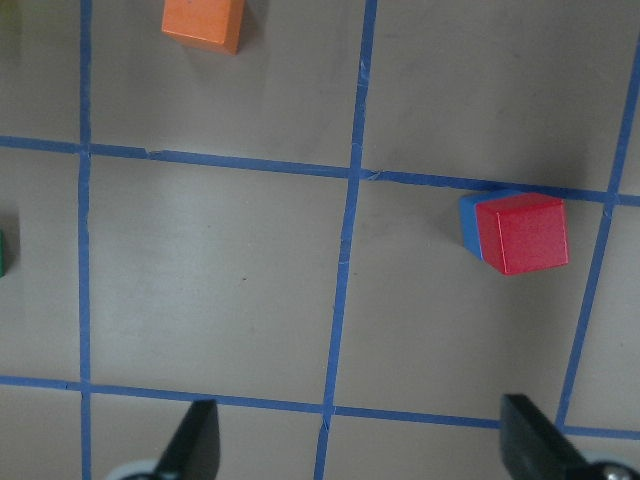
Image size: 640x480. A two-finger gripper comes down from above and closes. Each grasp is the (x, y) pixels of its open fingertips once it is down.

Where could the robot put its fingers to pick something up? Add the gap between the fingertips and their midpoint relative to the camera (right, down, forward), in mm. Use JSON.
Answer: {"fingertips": [[477, 271], [555, 186]], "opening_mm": 88, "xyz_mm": [153, -8, 367]}

